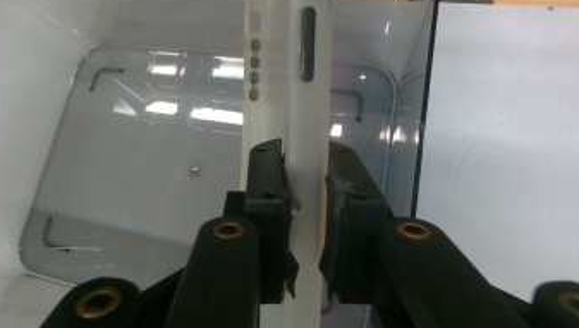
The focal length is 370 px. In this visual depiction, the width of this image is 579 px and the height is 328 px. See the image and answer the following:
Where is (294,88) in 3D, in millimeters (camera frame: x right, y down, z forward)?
(1, -18, 86)

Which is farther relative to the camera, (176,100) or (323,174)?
(176,100)

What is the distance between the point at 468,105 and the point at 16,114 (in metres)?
0.271

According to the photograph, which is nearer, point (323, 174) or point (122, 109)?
point (323, 174)

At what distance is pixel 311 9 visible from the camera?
0.270 feet

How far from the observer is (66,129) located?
0.824 feet

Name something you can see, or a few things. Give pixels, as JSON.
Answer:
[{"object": "phone", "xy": [287, 76]}]

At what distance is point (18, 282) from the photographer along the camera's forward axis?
221 millimetres

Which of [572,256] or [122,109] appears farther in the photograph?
[122,109]

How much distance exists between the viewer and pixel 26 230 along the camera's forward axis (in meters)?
0.238

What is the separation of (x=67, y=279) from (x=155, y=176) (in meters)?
0.085

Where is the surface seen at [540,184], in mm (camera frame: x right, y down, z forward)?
(128, 10, 201)

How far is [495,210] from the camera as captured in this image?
0.659 ft

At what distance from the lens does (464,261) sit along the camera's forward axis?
67 mm

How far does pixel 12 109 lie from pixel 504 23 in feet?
0.982

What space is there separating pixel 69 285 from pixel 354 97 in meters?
0.211

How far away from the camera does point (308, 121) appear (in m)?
0.088

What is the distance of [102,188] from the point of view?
0.237 meters
